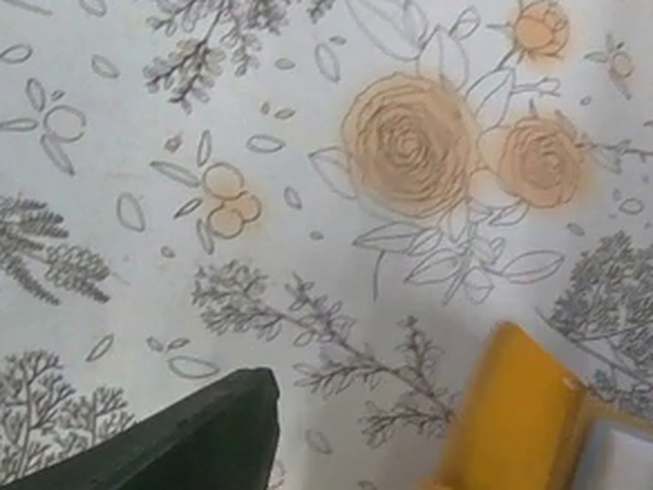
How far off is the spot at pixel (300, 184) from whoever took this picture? 25.2 centimeters
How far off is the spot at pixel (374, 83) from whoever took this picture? 26.0 centimeters
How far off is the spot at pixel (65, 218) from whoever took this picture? 23.5 centimeters
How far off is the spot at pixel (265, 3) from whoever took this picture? 25.3 centimeters
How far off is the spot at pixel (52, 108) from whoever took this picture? 23.6 centimeters
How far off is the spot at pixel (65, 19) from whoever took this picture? 23.8 centimeters
